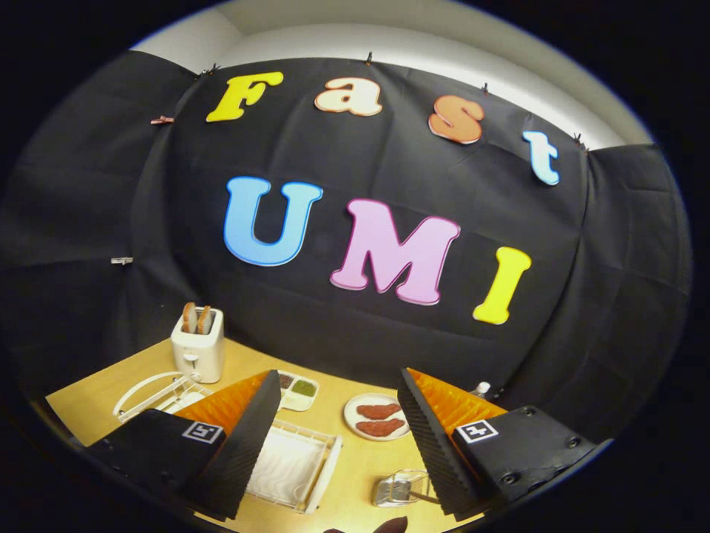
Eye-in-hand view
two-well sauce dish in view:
1
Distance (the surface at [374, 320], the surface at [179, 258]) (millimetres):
801
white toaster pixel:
[198, 346]
